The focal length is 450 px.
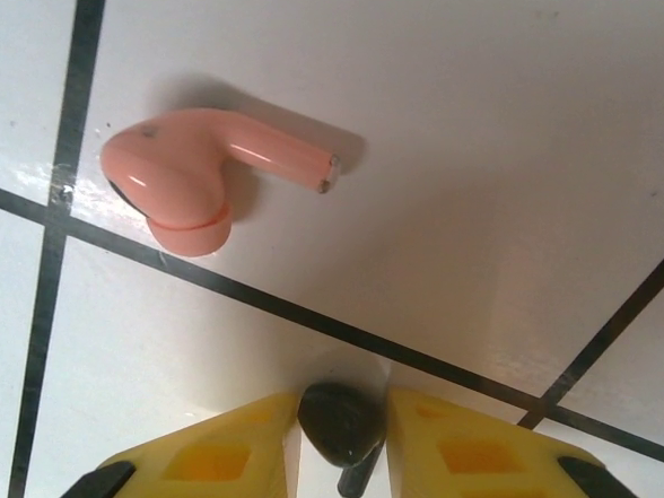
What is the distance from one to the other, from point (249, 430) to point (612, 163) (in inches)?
2.80

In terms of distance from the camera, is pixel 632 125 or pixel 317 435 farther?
pixel 317 435

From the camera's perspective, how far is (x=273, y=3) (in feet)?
0.199

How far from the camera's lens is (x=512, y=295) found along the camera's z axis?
0.260 feet

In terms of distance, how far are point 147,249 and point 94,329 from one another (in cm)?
2.3

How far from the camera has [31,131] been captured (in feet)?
0.232

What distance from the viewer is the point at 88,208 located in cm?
7.6

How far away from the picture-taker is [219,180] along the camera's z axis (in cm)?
6.6

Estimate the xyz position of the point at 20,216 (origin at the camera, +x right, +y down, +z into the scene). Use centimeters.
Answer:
(-5.5, -0.6, 7.8)

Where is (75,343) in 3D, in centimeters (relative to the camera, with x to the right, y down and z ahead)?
(-5.2, 1.9, 9.0)

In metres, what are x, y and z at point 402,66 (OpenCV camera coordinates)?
(0.010, -0.026, 0.063)

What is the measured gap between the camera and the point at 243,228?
0.250 feet

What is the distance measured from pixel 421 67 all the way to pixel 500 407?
68 mm

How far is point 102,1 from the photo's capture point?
62 millimetres

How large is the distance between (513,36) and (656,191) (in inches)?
1.34

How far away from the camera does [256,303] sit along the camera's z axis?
0.272 ft

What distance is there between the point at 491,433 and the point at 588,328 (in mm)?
29

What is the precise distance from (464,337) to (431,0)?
57 mm

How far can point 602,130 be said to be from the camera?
6.6cm

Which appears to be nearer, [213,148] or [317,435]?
[213,148]

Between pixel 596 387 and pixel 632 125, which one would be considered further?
pixel 596 387
